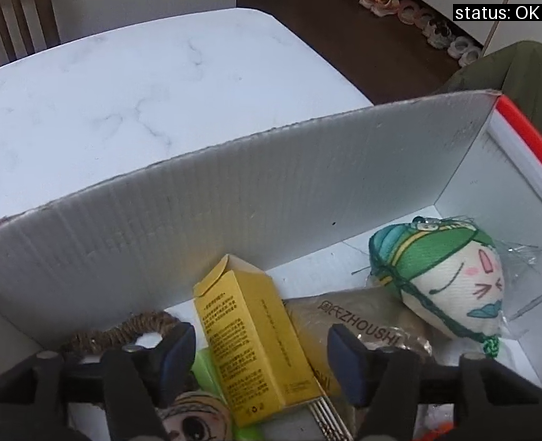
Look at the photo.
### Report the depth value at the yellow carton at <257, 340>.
17.0 cm from the camera.

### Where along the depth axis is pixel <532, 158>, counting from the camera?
About 17.5 cm from the camera.

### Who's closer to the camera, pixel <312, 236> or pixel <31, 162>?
Pixel <312, 236>, by the look of it.

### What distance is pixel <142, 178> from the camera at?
Approximately 13.2 cm.

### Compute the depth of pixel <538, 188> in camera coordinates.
Estimated at 17.7 cm.

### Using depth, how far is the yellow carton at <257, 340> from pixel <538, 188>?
The distance is about 16.7 cm.

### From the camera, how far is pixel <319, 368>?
Pixel <319, 368> sits about 17.4 cm away.

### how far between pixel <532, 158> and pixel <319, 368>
roughly 15.6 cm

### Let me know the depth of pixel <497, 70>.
It's 50.3 cm away.

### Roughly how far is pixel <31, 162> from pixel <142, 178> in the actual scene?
I get 20.0 cm.

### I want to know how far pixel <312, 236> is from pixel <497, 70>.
I'd say 49.0 cm.

